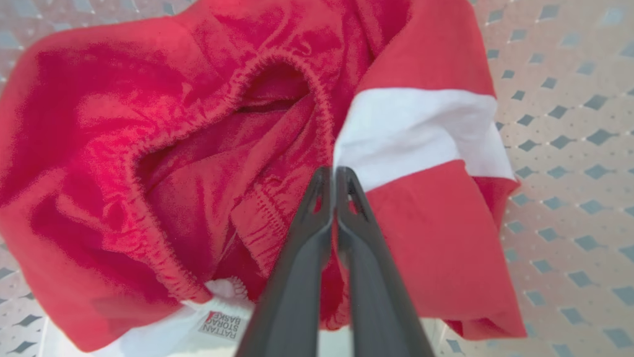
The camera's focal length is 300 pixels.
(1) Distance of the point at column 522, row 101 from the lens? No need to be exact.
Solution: about 13 cm
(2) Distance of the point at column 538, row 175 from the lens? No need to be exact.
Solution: about 13 cm
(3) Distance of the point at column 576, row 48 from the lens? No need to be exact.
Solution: about 10 cm
